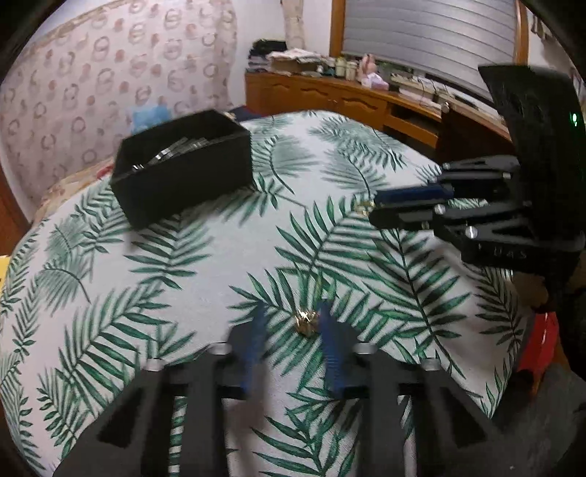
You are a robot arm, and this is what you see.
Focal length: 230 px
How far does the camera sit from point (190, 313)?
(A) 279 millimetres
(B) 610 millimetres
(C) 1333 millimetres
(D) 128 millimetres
D
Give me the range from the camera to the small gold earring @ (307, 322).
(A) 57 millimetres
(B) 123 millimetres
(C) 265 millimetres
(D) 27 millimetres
B
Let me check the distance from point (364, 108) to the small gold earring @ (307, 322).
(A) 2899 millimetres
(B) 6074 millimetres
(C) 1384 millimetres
C
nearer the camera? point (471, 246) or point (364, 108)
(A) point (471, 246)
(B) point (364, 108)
A
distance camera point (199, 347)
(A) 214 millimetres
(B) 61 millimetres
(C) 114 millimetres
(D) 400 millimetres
C
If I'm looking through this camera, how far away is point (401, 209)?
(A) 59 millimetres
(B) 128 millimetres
B
